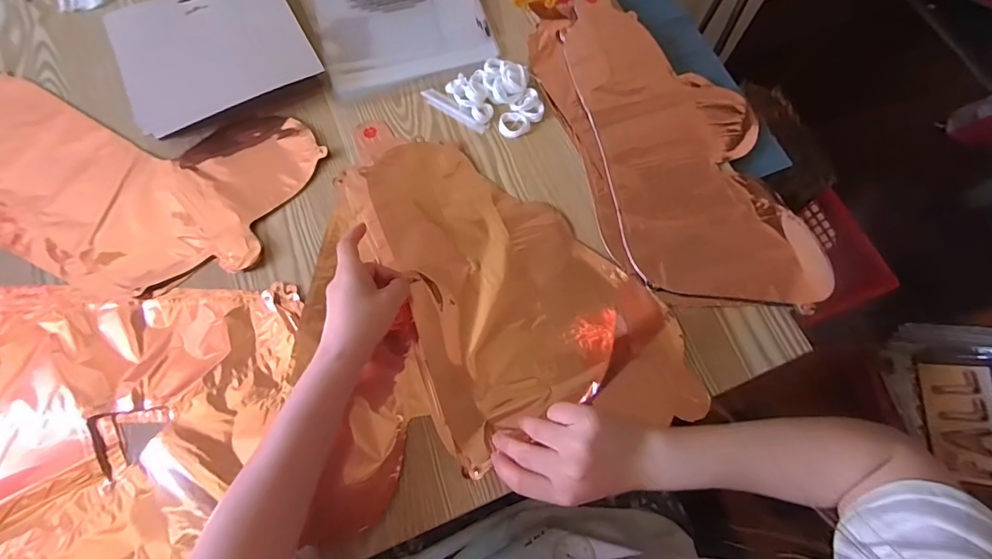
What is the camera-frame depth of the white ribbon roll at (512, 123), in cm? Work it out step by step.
Edges: (497, 125), (531, 125)
Real size parallel to the image plane ≈ 3.9 cm
Apparent size = 531 - 497 = 34 px
Focal length ≈ 460 px
Distance = focal length * real size / apparent size = 460 * 3.9 / 34 = 52.8 cm
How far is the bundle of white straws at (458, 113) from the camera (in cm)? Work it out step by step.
Edges: (421, 91), (485, 129)
Real size parallel to the image plane ≈ 8.7 cm
Apparent size = sqrt((485 - 421)^2 + (129 - 91)^2) = 74 px
Distance = focal length * real size / apparent size = 460 * 8.7 / 74 = 54.1 cm
